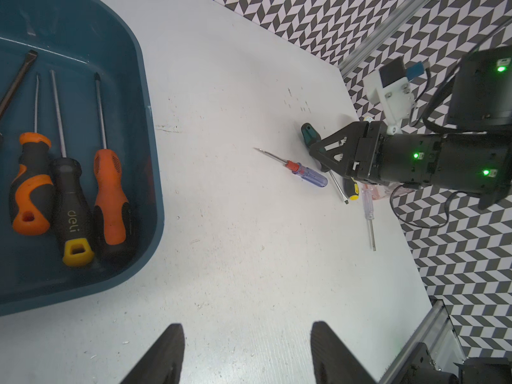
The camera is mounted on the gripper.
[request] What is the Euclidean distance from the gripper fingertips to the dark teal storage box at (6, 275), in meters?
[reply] 0.183 meters
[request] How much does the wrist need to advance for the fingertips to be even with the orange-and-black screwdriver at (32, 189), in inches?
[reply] 3.5 inches
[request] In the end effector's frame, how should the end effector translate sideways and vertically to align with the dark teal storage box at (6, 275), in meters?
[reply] 0.171 meters to the left and 0.029 meters down
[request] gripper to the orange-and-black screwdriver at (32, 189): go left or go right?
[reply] Left
